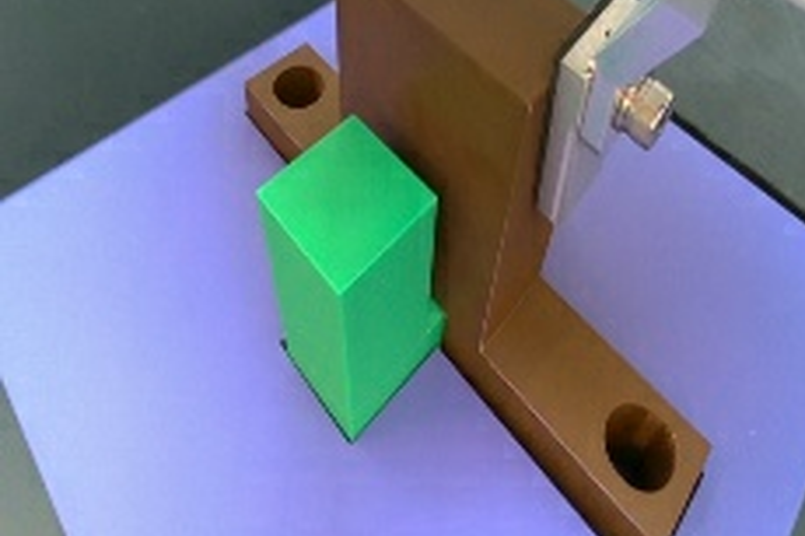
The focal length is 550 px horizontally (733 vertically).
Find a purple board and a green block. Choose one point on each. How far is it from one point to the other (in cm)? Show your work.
Purple board: at (208, 502), depth ≈ 14.1 cm
Green block: at (351, 229), depth ≈ 12.3 cm
Difference across the image ≈ 6.7 cm
Depth difference = 14.1 - 12.3 = 1.8 cm
Straight-line distance = √(difference across the image² + depth difference²) = √(6.7² + 1.8²) = 6.9 cm
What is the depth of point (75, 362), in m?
0.157
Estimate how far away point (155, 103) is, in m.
0.285
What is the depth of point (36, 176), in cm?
25.3
